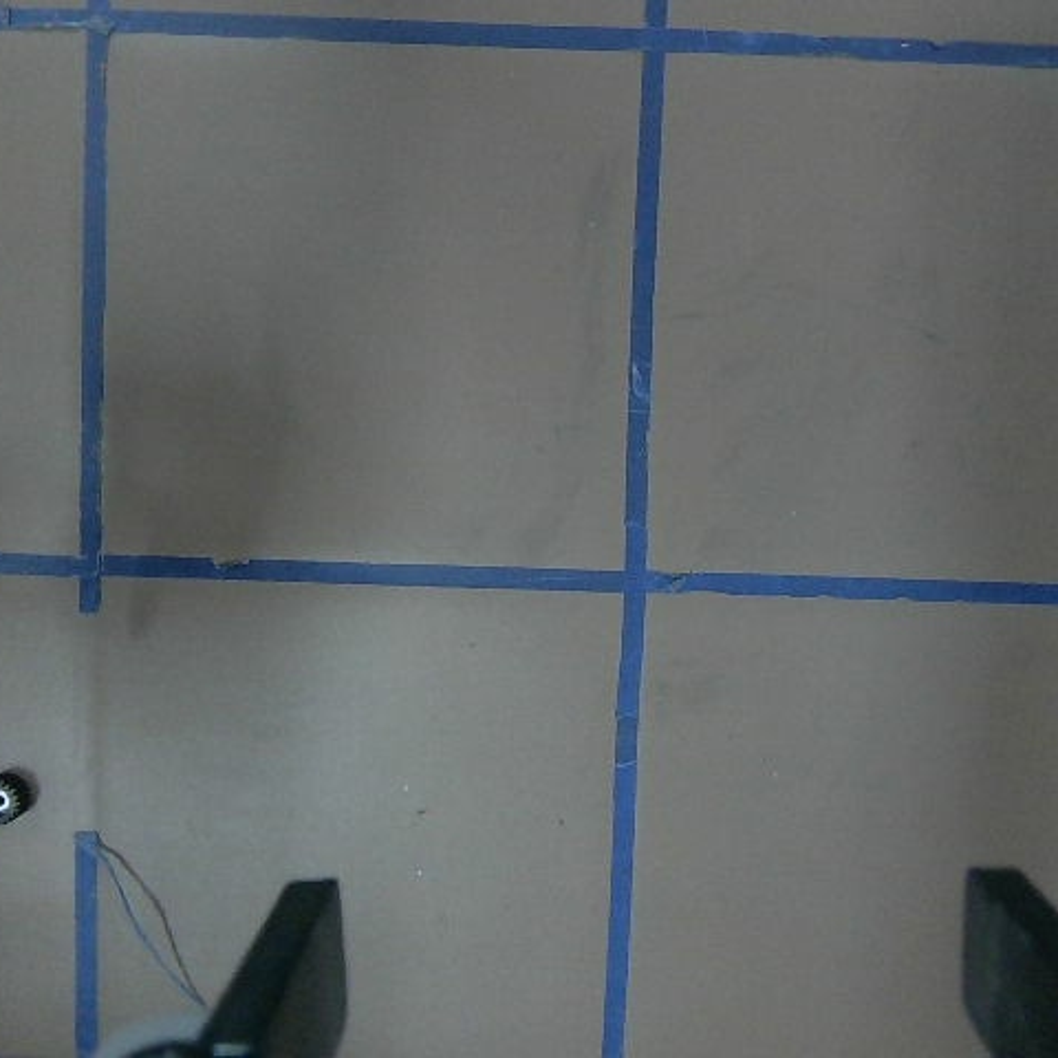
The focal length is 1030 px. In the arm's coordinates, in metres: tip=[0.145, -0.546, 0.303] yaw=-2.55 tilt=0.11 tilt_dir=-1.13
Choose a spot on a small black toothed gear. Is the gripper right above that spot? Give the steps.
Small black toothed gear: at (5, 794)
Going straight down, the gripper lands at: (590, 654)
Gap right in the picture: about -0.265 m
Gap up in the picture: about -0.055 m
Picture right, in the arm's axes = (cos(yaw), sin(yaw)) = (cos(-2.55), sin(-2.55)) = (-0.830, -0.558)
Picture up, in the arm's axes = (-sin(yaw), cos(yaw)) = (0.558, -0.830)
Move = gap right * picture right + gap up * picture up = -0.265 * (-0.830, -0.558) + (-0.055) * (0.558, -0.830) = (0.189, 0.194) m
Target = tip + move = (0.145, -0.546) + (0.189, 0.194) = (0.334, -0.352) m
Length of the move = sqrt(0.189^2 + 0.194^2) = 0.271 m
Lined up (within 0.02 m)? 0.271 >= 0.02, so no
